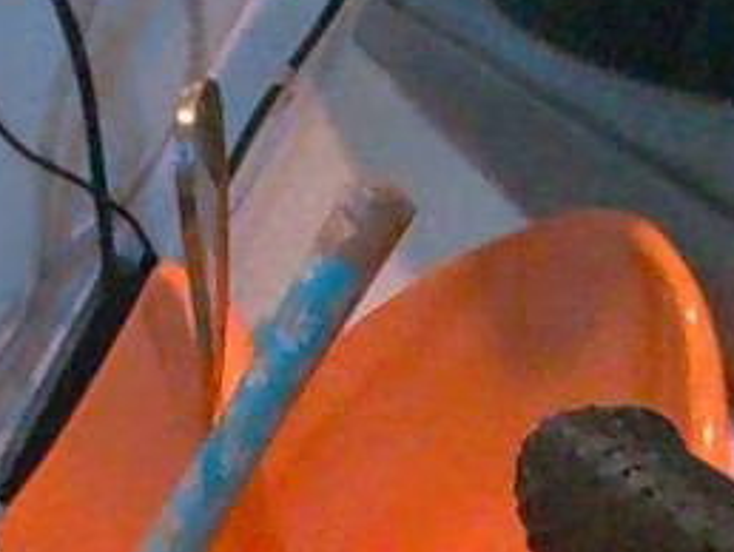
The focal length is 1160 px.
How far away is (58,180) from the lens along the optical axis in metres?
0.530

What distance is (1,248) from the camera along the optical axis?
53.9cm

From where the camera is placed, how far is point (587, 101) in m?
0.266

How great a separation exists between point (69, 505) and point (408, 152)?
14.7cm

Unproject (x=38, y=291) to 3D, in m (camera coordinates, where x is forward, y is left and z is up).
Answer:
(0.551, 0.161, -0.007)

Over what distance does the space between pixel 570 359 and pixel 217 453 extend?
0.073 m

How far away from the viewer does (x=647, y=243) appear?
0.177 meters

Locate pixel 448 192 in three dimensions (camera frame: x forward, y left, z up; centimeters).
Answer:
(30.7, -2.0, 2.1)

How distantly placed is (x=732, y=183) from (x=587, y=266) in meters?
0.025

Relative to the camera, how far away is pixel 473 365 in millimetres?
220

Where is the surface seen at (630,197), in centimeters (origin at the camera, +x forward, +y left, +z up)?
(22.0, -4.6, 1.3)

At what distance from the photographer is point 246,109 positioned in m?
0.540

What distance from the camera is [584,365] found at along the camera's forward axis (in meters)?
0.188

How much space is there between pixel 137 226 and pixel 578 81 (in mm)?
306

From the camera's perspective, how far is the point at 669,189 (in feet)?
0.686

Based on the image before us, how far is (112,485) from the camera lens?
0.870 ft
